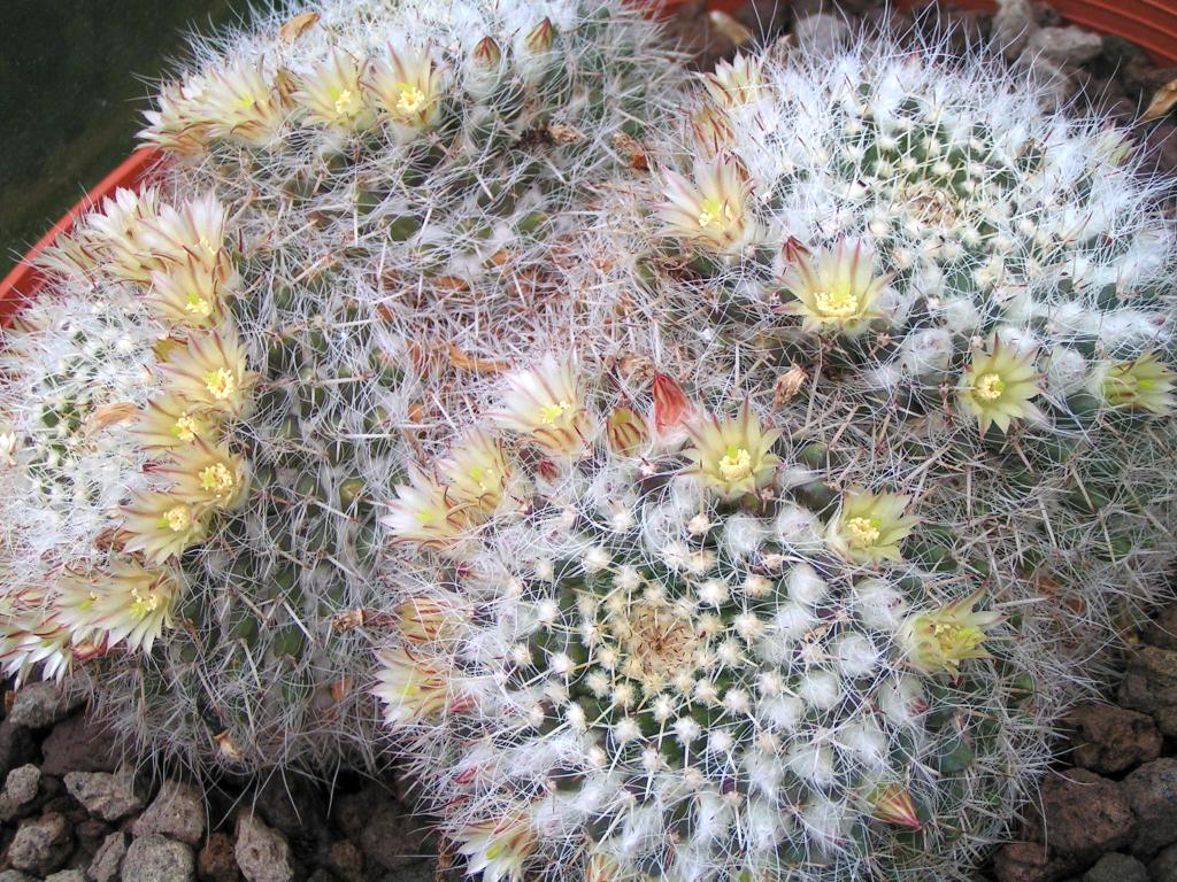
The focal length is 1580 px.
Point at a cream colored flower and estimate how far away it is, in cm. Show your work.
Location: (121, 605)
Edge pixels: (61, 613), (178, 597)
Size in pixels = sqrt((178 - 61)^2 + (613 - 597)^2) = 118 px
True size ≈ 1.9 cm
Depth = focal length * true size / size in pixels = 1580 * 1.9 / 118 = 25.4 cm
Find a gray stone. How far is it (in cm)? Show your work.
Location: (1113, 739)
Edge pixels: (1072, 734), (1160, 744)
Size in pixels = sqrt((1160 - 1072)^2 + (744 - 734)^2) = 89 px
True size ≈ 1.6 cm
Depth = focal length * true size / size in pixels = 1580 * 1.6 / 89 = 28.4 cm
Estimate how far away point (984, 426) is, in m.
0.245
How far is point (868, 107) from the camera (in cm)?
27.2
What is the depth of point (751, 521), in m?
0.235
